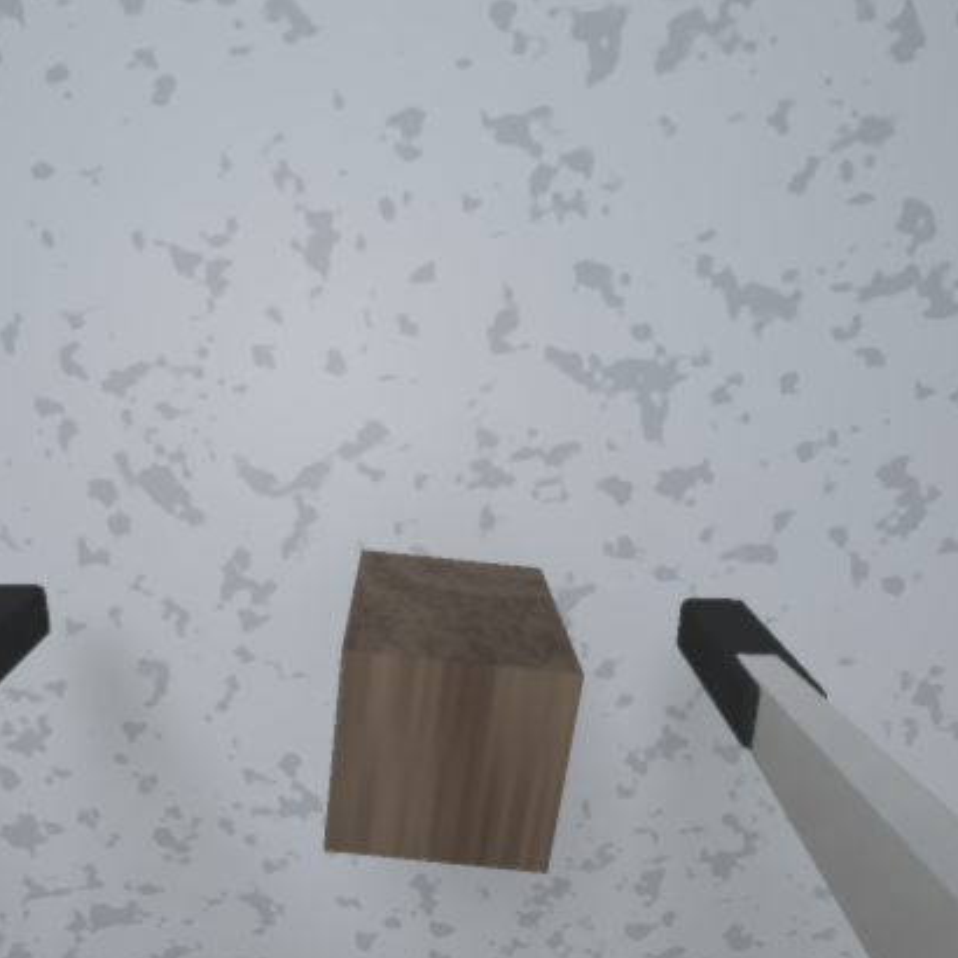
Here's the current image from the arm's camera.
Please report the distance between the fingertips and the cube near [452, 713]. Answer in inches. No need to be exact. 1 in
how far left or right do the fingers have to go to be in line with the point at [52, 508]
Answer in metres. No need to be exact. 0.06 m to the left
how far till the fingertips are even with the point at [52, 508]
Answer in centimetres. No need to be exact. 2 cm
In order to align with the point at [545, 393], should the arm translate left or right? right
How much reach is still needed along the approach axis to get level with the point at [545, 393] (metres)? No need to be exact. 0.02 m
